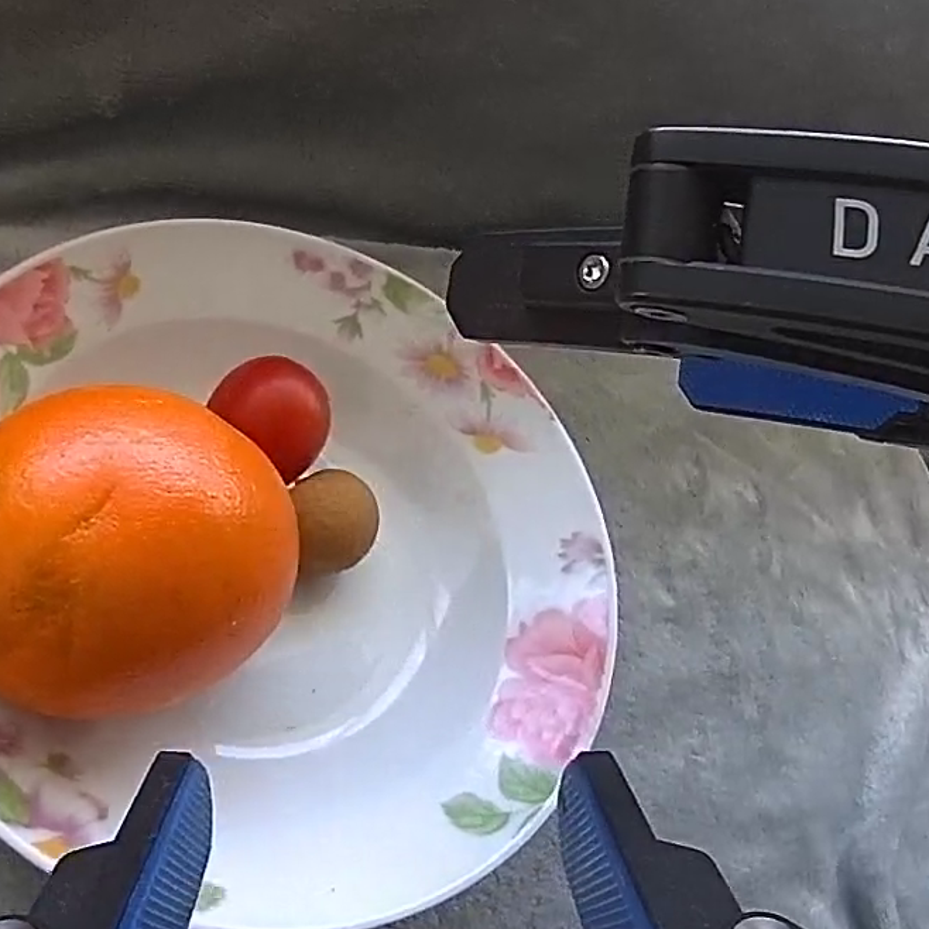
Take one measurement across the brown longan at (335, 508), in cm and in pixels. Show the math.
Actual size ≈ 2.4 cm
Edges: (331, 470), (342, 570)
Size in the image = √((342 - 331)² + (570 - 470)²) = 101 px
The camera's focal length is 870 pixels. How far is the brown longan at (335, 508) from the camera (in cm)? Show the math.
Depth = focal length × actual size / size in the image = 870 × 2.4 / 101 = 20.7 cm
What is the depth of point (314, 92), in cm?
24.7
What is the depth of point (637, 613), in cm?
25.9
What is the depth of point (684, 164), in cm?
7.6
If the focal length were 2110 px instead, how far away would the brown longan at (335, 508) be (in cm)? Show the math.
Depth = focal length × actual size / size in the image = 2110 × 2.4 / 101 = 50.1 cm
